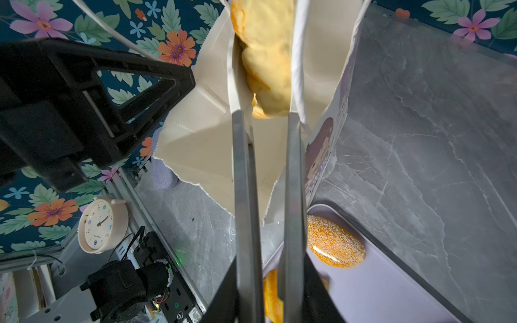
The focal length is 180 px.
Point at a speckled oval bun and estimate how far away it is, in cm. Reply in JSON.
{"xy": [334, 245], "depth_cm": 29.2}
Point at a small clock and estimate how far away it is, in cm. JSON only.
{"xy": [105, 219], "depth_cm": 46.3}
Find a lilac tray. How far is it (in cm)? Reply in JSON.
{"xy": [376, 294], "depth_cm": 30.6}
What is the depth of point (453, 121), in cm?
32.8
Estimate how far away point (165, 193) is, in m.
0.474
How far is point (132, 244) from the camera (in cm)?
45.1
